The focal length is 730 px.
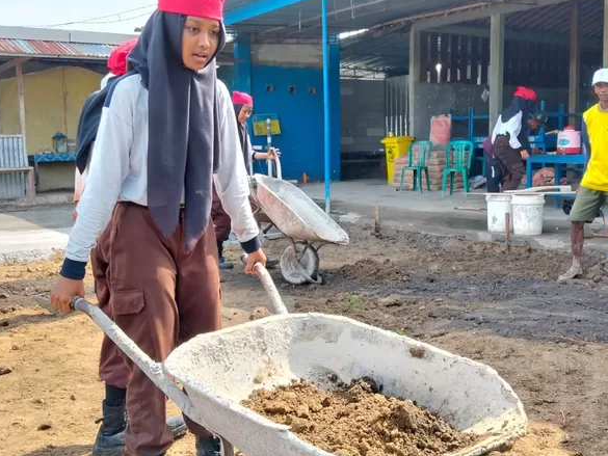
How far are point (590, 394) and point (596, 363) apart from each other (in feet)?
1.61

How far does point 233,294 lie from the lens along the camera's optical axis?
249 inches

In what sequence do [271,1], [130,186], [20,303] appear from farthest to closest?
[271,1] > [20,303] > [130,186]

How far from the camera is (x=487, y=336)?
185 inches

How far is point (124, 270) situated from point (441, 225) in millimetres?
6391

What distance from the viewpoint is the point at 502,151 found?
386 inches

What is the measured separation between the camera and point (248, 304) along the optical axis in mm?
5931

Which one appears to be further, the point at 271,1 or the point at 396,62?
the point at 396,62

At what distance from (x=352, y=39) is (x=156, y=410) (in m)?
14.0

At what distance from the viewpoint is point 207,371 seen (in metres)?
2.43

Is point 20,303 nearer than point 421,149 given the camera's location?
Yes

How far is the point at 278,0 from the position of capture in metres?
11.6

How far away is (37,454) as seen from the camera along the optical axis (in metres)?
3.24

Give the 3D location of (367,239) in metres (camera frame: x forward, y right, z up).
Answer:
(8.71, 0.76, -0.14)

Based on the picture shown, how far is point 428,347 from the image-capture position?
241 cm

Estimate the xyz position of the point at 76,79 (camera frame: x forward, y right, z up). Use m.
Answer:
(14.82, -4.58, 2.99)

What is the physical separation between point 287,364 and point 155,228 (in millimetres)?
687

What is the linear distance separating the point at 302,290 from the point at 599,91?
2.95 meters

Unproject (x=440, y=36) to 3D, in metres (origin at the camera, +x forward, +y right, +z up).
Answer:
(14.62, 2.74, 3.85)

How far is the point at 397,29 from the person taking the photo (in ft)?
48.1

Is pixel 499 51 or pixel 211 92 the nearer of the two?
pixel 211 92

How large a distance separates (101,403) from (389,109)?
596 inches

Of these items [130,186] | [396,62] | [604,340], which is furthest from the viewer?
[396,62]
